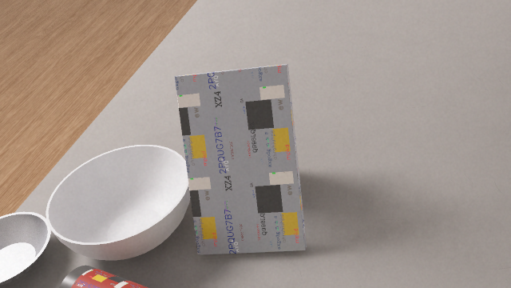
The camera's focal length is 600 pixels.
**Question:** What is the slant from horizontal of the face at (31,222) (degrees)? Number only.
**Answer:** 48

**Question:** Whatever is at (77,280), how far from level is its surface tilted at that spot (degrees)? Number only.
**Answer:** 3

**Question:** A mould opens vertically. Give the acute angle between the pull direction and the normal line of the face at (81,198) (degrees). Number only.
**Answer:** 60

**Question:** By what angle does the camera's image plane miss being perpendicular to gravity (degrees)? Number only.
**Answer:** 54

